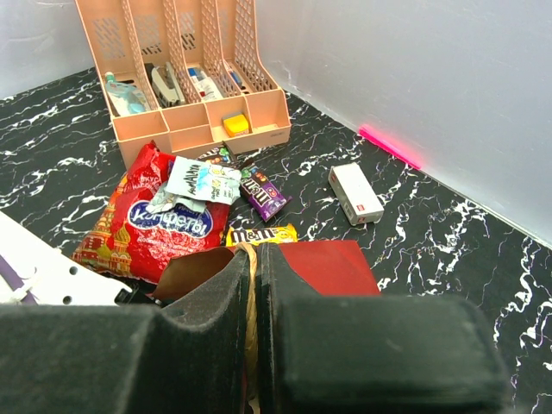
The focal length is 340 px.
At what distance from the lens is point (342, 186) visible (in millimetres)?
609

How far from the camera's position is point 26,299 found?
0.214 metres

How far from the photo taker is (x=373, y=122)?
0.747m

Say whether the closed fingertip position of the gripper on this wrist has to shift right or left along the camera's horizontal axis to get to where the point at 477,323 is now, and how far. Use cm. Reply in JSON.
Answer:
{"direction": "right", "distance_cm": 2.8}

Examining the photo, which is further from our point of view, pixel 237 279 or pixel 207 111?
pixel 207 111

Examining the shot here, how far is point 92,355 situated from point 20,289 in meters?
0.235

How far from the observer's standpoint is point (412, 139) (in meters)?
0.708

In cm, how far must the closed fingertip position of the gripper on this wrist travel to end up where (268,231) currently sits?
39.5

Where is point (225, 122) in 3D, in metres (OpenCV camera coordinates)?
(-0.099, -0.169, 0.656)

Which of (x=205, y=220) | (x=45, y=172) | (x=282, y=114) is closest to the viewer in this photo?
(x=205, y=220)

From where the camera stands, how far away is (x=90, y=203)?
1.846 ft

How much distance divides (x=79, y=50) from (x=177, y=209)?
0.574 meters

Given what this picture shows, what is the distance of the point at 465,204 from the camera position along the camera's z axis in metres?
0.664

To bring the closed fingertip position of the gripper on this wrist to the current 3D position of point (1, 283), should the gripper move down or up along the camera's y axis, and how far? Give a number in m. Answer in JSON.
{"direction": "down", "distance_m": 0.029}

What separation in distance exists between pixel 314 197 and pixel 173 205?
0.266 m

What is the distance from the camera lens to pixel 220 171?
528mm

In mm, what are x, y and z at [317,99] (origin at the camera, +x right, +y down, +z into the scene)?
(98, -264, 808)

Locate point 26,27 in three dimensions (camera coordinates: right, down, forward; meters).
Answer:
(-0.509, -0.373, 0.683)

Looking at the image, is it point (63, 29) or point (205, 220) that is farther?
point (63, 29)

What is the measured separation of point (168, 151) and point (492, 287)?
59.4 cm

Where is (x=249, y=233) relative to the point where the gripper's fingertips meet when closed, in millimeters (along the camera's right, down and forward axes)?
(-34, 19, 385)

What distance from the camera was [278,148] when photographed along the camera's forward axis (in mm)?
699

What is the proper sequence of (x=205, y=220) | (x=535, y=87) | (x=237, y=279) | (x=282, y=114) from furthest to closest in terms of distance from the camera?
(x=282, y=114)
(x=535, y=87)
(x=205, y=220)
(x=237, y=279)

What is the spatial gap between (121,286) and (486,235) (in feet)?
2.052

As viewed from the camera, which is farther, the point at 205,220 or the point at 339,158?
the point at 339,158

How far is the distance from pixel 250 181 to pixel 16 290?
0.422 meters

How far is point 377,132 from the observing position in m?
0.752
